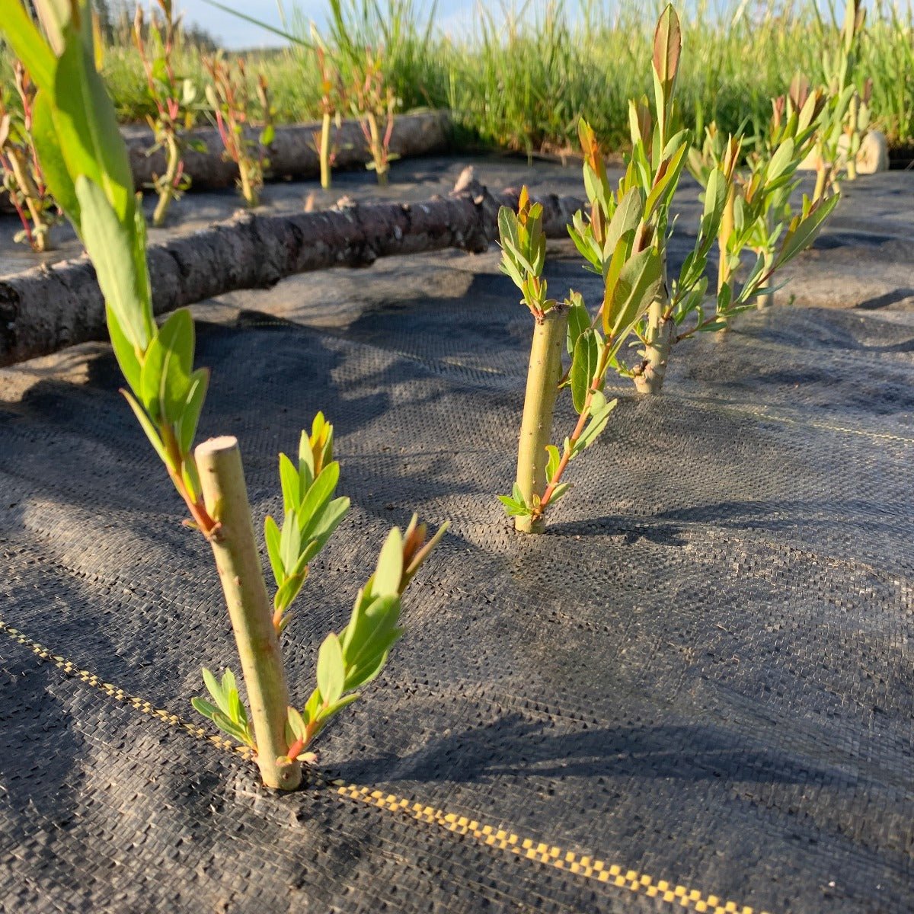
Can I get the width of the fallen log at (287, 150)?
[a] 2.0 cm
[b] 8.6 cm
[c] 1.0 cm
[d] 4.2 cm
b
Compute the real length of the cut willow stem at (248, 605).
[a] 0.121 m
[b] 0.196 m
a
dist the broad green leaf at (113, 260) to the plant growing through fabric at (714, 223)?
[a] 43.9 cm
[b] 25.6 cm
a
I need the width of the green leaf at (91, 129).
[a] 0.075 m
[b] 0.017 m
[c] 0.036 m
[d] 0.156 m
b
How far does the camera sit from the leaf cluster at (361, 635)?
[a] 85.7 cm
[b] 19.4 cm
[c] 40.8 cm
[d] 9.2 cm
c
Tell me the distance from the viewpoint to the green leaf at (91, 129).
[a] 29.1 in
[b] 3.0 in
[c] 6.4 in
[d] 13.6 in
d
